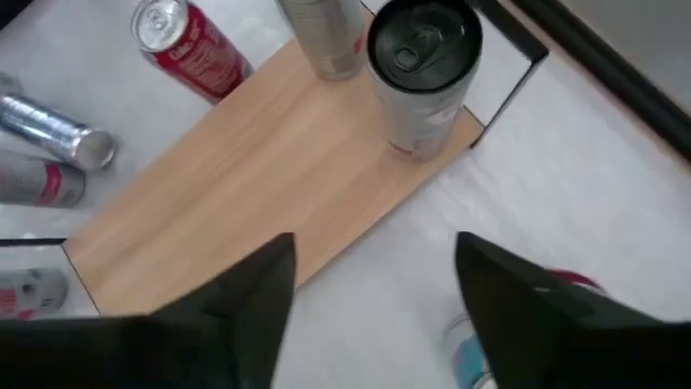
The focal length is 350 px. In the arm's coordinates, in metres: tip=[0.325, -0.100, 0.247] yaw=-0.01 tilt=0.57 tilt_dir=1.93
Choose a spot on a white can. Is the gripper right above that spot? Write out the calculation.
White can: at (425, 31)
Where the gripper would land: (413, 255)
Offset right in the image ≈ 0.018 m
Offset up in the image ≈ 0.109 m
Image right, in the arm's axes = (cos(yaw), sin(yaw)) = (cos(-0.01), sin(-0.01)) = (1.000, -0.010)
Image up, in the arm's axes = (-sin(yaw), cos(yaw)) = (0.010, 1.000)
Move = offset right · image right + offset up · image up = 0.018 · (1.000, -0.010) + 0.109 · (0.010, 1.000) = (0.019, 0.109) m
Goal = tip + move = (0.325, -0.100) + (0.019, 0.109) = (0.344, 0.009) m
Distance to move = √(0.019² + 0.109²) = 0.111 m
Lined up (within 0.02 m)? 0.111 ≥ 0.02, so no
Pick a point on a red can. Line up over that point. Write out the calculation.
Red can: at (184, 42)
Where the gripper would land: (413, 255)
Offset right in the image ≈ -0.178 m
Offset up in the image ≈ 0.174 m
Image right, in the arm's axes = (cos(yaw), sin(yaw)) = (cos(-0.01), sin(-0.01)) = (1.000, -0.010)
Image up, in the arm's axes = (-sin(yaw), cos(yaw)) = (0.010, 1.000)
Move = offset right · image right + offset up · image up = -0.178 · (1.000, -0.010) + 0.174 · (0.010, 1.000) = (-0.176, 0.176) m
Goal = tip + move = (0.325, -0.100) + (-0.176, 0.176) = (0.149, 0.076) m
Distance to move = √((-0.176)² + 0.176²) = 0.249 m
Lined up before moving (within 0.02 m)? 0.249 ≥ 0.02, so no
